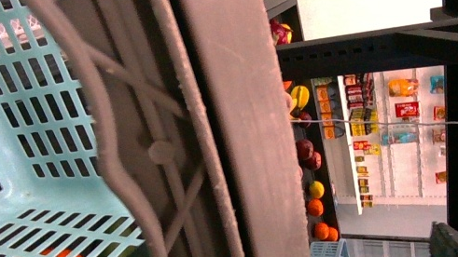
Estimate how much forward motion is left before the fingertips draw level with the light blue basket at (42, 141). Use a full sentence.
Looking down the gripper's axis, the fingertips are behind the light blue basket at (42, 141) by 19.1 cm.
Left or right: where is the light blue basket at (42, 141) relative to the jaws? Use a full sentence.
With the gripper as reference, the light blue basket at (42, 141) sits to the left.
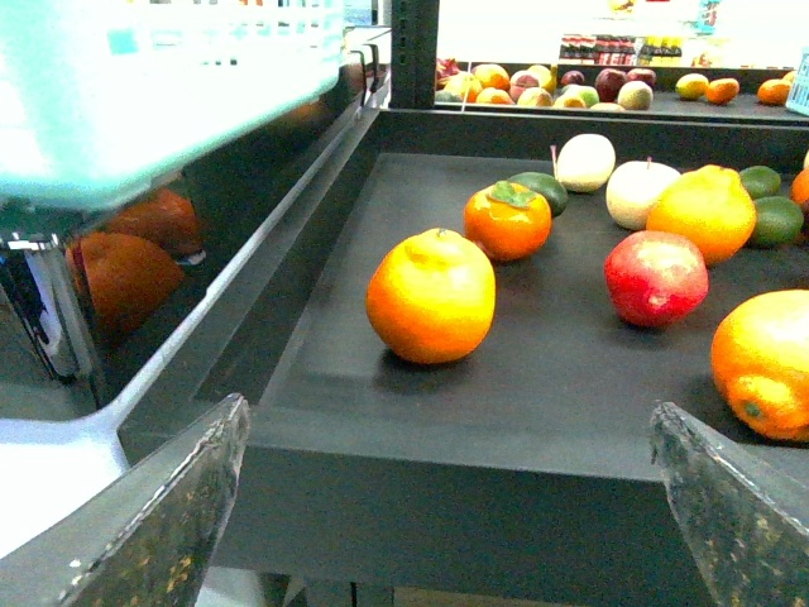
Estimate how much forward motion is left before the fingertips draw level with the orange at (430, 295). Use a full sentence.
Looking down the gripper's axis, the fingertips are behind the orange at (430, 295) by 20.4 cm.
